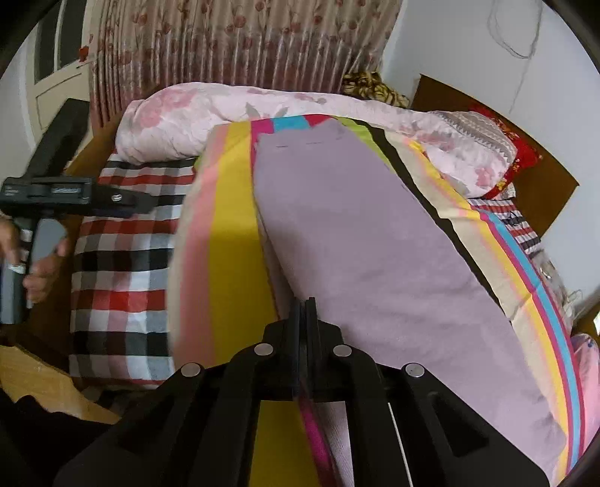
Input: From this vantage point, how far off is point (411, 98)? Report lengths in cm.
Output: Approx. 157.1cm.
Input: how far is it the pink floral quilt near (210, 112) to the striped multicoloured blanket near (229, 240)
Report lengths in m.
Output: Approx. 0.569m.
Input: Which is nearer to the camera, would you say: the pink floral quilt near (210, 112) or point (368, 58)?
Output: The pink floral quilt near (210, 112).
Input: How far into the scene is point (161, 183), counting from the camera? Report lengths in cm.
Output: Approx. 49.1cm.
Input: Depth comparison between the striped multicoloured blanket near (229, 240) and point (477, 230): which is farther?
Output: Point (477, 230).
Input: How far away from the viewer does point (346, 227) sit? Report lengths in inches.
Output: Approx. 8.6in.
